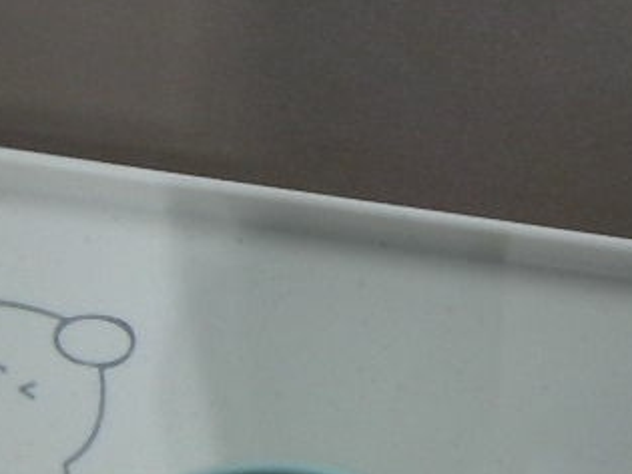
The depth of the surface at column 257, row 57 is 232 mm.
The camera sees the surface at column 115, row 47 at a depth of 238 mm.
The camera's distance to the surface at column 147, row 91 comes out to 237 mm.
